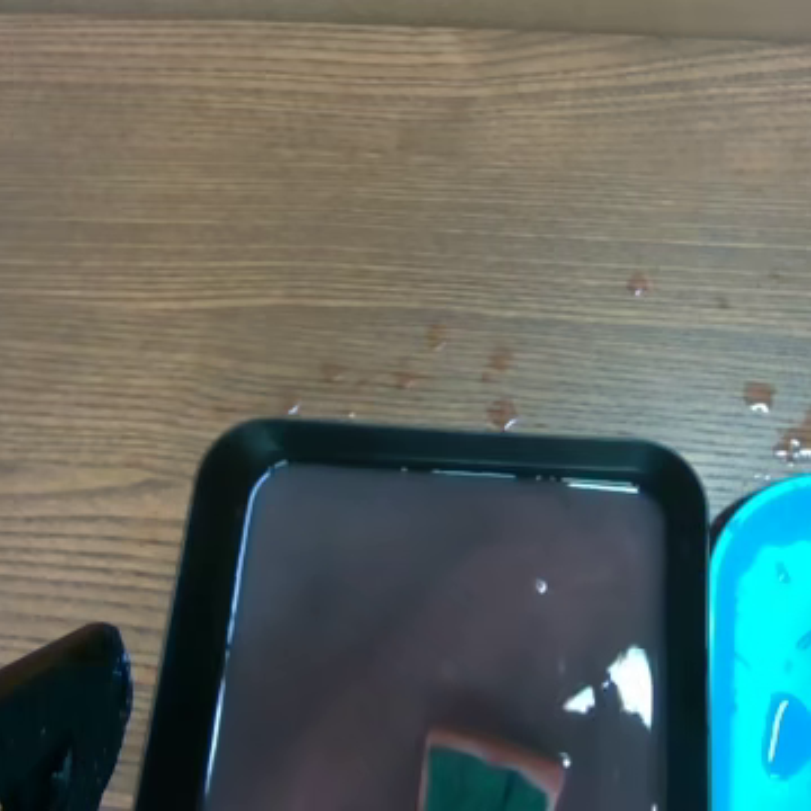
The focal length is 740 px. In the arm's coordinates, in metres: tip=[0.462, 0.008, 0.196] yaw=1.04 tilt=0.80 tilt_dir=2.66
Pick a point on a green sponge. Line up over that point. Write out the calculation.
Green sponge: pixel (487, 776)
Where the gripper would land: (506, 667)
Gap right in the image ≈ -0.006 m
Gap up in the image ≈ -0.035 m
Image right, in the arm's axes = (cos(yaw), sin(yaw)) = (cos(1.04), sin(1.04)) = (0.506, 0.862)
Image up, in the arm's axes = (-sin(yaw), cos(yaw)) = (-0.862, 0.506)
Move = gap right * image right + gap up * image up = -0.006 * (0.506, 0.862) + (-0.035) * (-0.862, 0.506) = (0.027, -0.023) m
Target = tip + move = (0.462, 0.008) + (0.027, -0.023) = (0.489, -0.015) m
Length of the move = sqrt(0.027^2 + (-0.023)^2) = 0.035 m
Lined up before moving (within 0.02 m)? 0.035 >= 0.02, so no
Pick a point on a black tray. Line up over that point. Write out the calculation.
Black tray: pixel (203, 609)
Where the gripper would land: (506, 667)
Gap right in the image ≈ -0.113 m
Gap up in the image ≈ 0.019 m
Image right, in the arm's axes = (cos(yaw), sin(yaw)) = (cos(1.04), sin(1.04)) = (0.506, 0.862)
Image up, in the arm's axes = (-sin(yaw), cos(yaw)) = (-0.862, 0.506)
Move = gap right * image right + gap up * image up = -0.113 * (0.506, 0.862) + 0.019 * (-0.862, 0.506) = (-0.074, -0.088) m
Target = tip + move = (0.462, 0.008) + (-0.074, -0.088) = (0.388, -0.080) m
Length of the move = sqrt((-0.074)^2 + (-0.088)^2) = 0.115 m
Lined up before moving (within 0.02 m)? 0.115 >= 0.02, so no
